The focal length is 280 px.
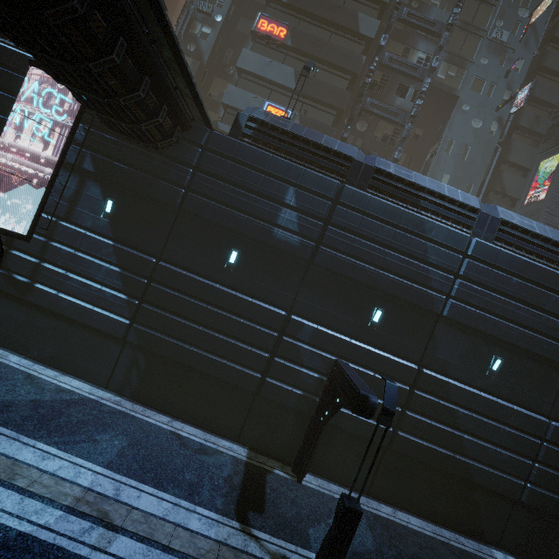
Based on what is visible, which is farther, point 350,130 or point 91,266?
point 350,130

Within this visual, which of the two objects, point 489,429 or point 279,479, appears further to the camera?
point 489,429

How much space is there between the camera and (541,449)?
11.9m

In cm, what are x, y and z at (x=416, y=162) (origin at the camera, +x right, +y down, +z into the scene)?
(1422, -1222, 2908)

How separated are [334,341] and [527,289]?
848cm

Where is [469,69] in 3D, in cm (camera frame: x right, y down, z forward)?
(1675, -1852, 2464)

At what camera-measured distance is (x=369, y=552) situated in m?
9.09

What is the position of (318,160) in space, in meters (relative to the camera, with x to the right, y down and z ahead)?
(1.70, -5.23, 12.26)

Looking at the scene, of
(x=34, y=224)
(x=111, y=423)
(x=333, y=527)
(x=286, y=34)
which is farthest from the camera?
(x=286, y=34)

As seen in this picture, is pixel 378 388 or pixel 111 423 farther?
pixel 378 388

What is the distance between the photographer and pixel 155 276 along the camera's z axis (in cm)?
1172

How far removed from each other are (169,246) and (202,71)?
19.3 m

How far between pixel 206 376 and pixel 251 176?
342 inches

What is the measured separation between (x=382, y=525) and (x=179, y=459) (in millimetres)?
7979

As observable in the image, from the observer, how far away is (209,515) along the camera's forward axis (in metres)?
8.08

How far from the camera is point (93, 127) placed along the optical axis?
1196cm

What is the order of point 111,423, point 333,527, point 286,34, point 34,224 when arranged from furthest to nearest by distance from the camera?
point 286,34
point 34,224
point 111,423
point 333,527

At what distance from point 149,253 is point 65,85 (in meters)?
6.08

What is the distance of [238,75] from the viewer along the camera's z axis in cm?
2250

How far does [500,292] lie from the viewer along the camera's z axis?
11.9m

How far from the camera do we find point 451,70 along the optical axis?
2472 centimetres

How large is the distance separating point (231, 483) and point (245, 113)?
14.5 meters

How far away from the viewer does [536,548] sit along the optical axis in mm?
11961
